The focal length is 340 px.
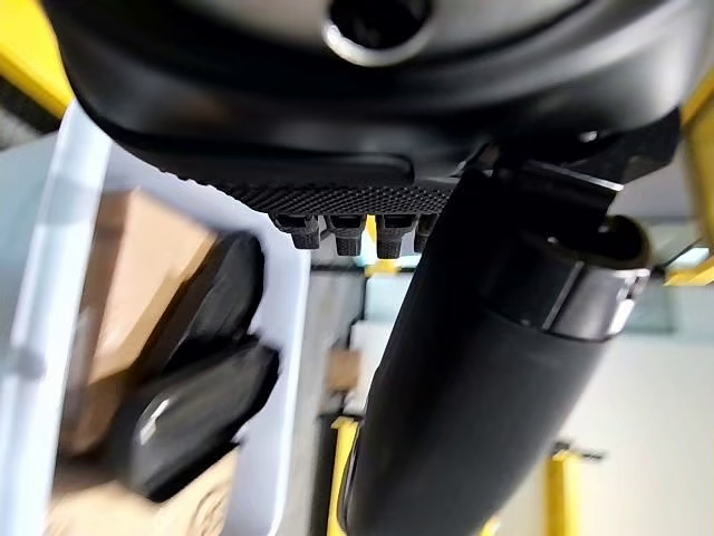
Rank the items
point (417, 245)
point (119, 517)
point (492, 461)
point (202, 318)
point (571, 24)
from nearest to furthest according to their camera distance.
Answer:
point (571, 24) → point (492, 461) → point (417, 245) → point (119, 517) → point (202, 318)

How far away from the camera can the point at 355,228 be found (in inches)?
5.65

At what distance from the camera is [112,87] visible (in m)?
0.047

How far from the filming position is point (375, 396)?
0.080 meters

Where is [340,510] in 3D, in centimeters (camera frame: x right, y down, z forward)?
(-1.0, 6.8, 10.1)

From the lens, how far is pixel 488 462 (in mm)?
67

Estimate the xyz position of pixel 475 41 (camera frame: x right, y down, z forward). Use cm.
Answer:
(1.1, -2.7, 3.8)

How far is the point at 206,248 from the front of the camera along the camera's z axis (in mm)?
497

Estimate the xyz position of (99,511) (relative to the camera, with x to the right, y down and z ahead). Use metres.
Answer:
(-0.269, 0.223, 0.323)

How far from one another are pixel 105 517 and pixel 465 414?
43.9 centimetres

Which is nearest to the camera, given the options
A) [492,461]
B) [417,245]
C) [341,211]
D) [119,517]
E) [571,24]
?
[571,24]

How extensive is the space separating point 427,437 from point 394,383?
0.040 ft

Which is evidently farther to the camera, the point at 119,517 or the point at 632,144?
the point at 119,517

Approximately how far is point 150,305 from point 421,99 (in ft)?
1.539

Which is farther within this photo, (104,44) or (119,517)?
(119,517)

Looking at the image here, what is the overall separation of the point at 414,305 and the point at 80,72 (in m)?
0.063

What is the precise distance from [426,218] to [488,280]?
78 mm

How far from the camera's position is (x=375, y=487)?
0.279ft

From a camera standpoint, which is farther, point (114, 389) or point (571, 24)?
point (114, 389)

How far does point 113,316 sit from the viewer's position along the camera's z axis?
14.66 inches

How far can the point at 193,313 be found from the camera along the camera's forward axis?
1.416 ft

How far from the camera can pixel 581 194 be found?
0.050 meters
